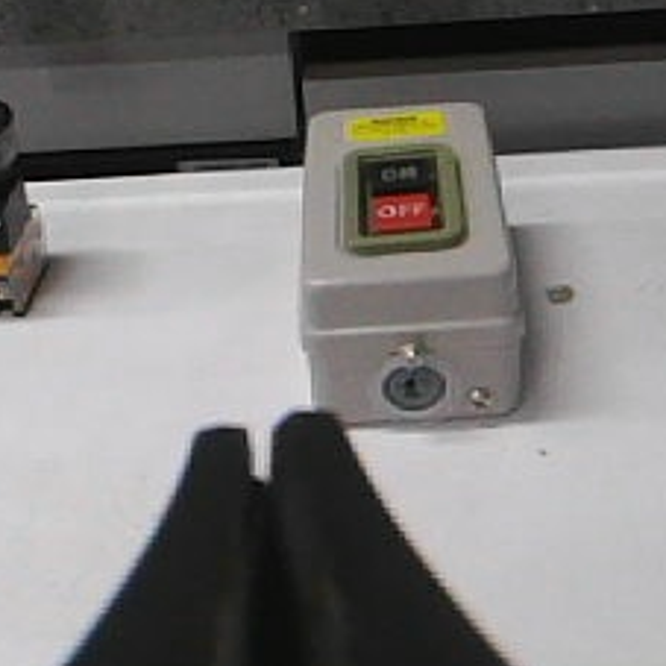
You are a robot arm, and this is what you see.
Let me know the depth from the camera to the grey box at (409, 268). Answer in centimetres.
37.4cm
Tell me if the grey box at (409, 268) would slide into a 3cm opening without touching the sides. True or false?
false
